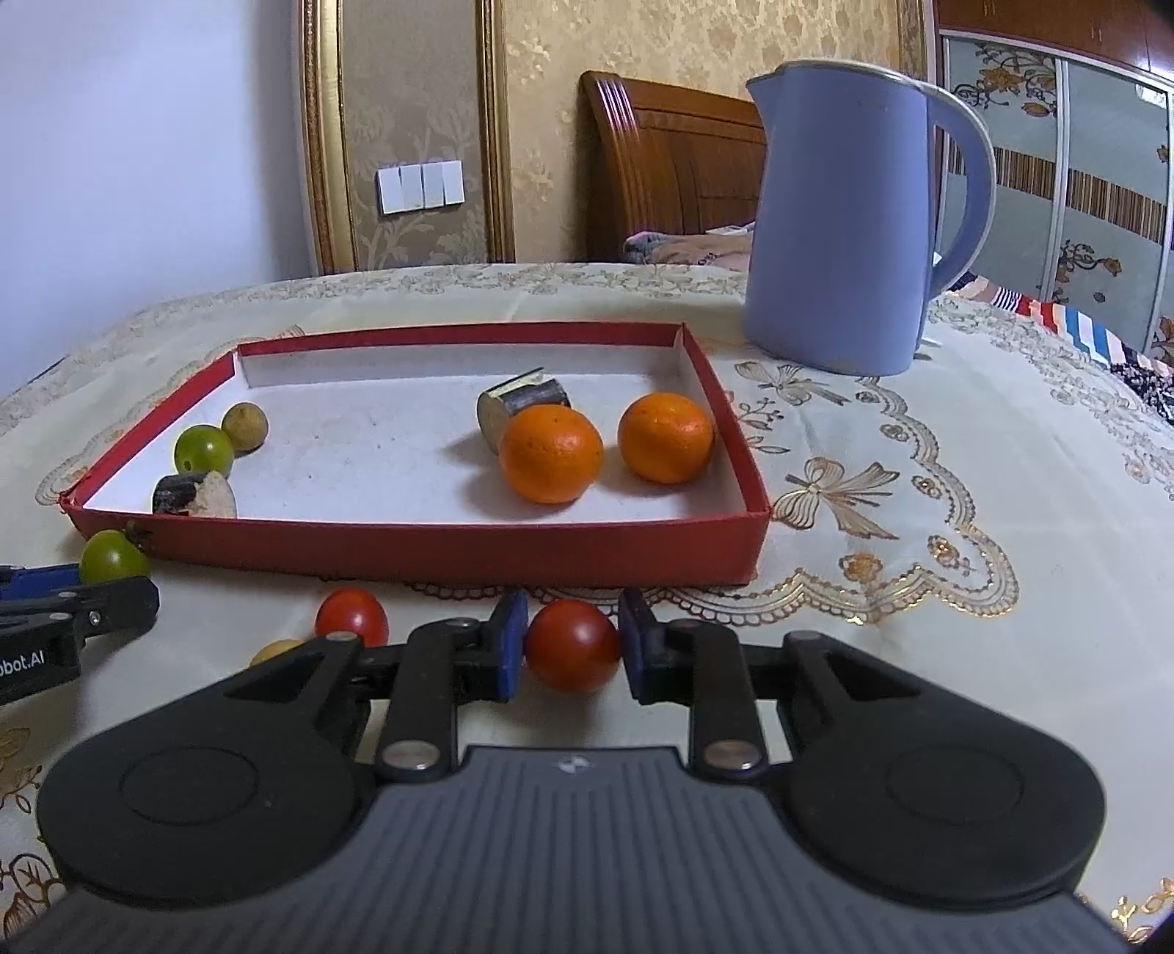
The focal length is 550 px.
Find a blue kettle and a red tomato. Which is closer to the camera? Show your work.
Blue kettle: at (841, 282), depth ≈ 33.8 cm
Red tomato: at (572, 643), depth ≈ 12.2 cm
Comparison: 12.2 < 33.8
Closer: red tomato
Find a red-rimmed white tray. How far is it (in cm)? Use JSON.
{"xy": [373, 478], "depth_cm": 25.4}
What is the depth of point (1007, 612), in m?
0.164
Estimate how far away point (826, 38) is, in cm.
141.5
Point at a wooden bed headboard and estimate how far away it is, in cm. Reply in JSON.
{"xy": [679, 160], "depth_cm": 119.5}
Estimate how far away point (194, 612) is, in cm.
17.8
